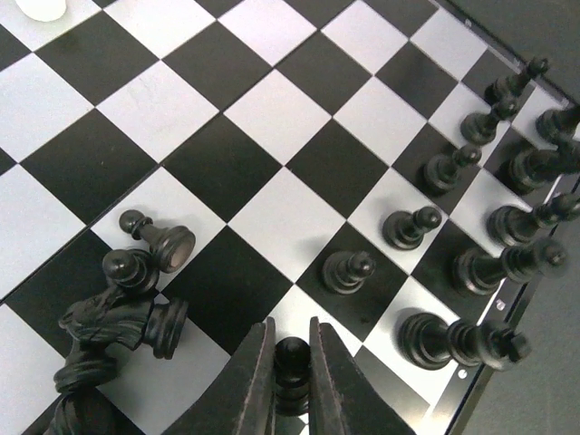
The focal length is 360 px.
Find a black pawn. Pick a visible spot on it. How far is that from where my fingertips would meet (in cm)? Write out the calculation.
Where the fingertips would meet: pixel (293, 342), depth ≈ 9.6 cm
Black pawn: pixel (172, 245), depth ≈ 10.6 cm
Ahead = object depth − fingertip depth = 10.6 − 9.6 = 1.0 cm
Right of the fingertips ≈ -3.6 cm
Down from the fingertips ≈ -2.6 cm
Total distance = √(ahead² + right² + down²) = √(1.0² + (-3.6)² + (-2.6)²) = 4.6 cm
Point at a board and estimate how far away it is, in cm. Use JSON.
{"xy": [270, 126], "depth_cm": 14.0}
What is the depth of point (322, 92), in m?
0.149
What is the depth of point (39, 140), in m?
0.120
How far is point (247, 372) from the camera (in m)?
0.065
